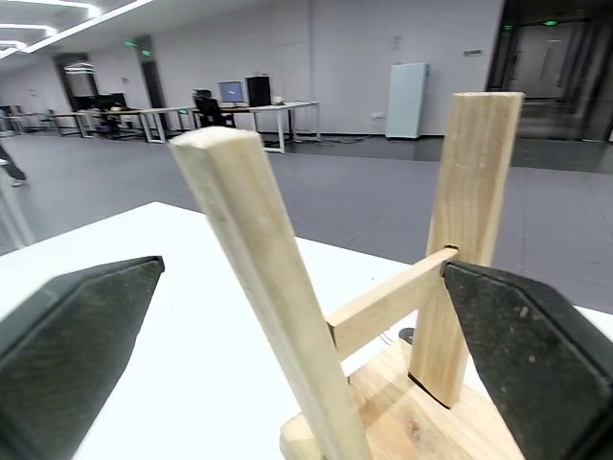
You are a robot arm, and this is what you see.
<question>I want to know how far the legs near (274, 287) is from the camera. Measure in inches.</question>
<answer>3.3 in</answer>
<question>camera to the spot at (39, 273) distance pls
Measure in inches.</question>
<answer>18.8 in</answer>
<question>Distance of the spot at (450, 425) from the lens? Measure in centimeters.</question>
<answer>21.8 cm</answer>
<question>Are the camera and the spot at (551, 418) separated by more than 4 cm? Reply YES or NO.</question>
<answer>YES</answer>
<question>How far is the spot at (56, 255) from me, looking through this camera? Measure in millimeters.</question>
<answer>530 mm</answer>
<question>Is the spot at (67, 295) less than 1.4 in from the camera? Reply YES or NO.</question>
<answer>NO</answer>
